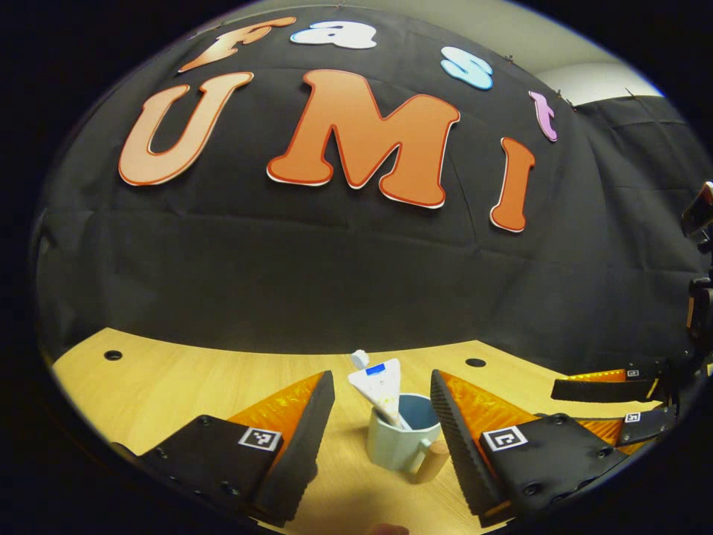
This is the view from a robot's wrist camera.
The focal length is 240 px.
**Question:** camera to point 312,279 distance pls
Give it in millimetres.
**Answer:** 484 millimetres

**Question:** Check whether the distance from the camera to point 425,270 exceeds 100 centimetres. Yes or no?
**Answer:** no

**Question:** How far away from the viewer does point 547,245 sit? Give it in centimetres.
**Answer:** 64.9 centimetres

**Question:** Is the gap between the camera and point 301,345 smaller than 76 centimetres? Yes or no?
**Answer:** yes

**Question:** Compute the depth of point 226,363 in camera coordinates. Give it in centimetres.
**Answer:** 43.4 centimetres

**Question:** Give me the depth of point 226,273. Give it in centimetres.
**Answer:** 43.3 centimetres

